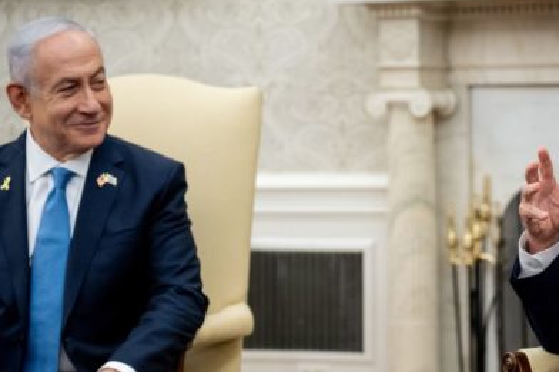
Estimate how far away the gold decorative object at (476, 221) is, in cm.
437.9
